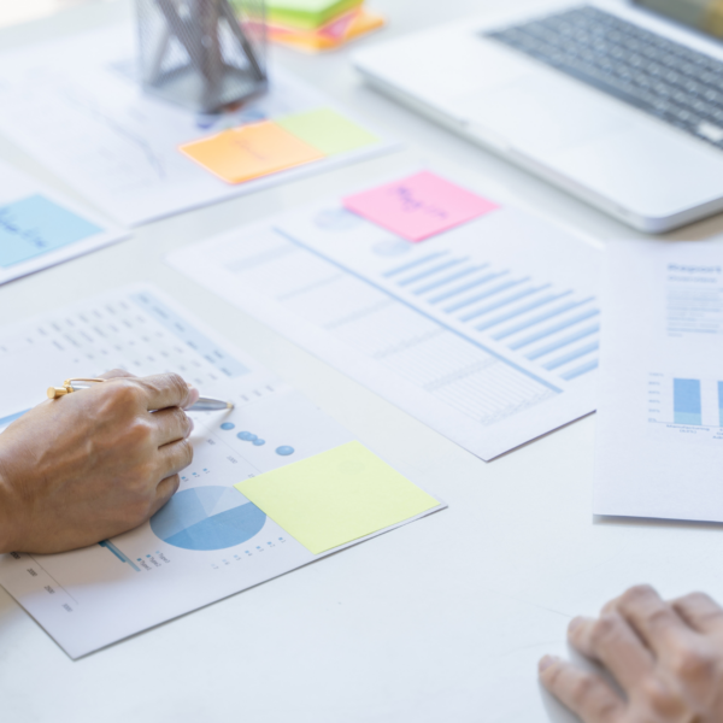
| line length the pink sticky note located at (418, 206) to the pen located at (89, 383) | 31 cm. |
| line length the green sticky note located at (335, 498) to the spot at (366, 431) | 6 cm. |
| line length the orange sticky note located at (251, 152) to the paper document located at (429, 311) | 24 cm. |
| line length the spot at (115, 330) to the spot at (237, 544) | 20 cm. |
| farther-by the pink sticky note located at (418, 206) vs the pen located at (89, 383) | 22 cm. |
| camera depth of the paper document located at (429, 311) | 88 cm. |
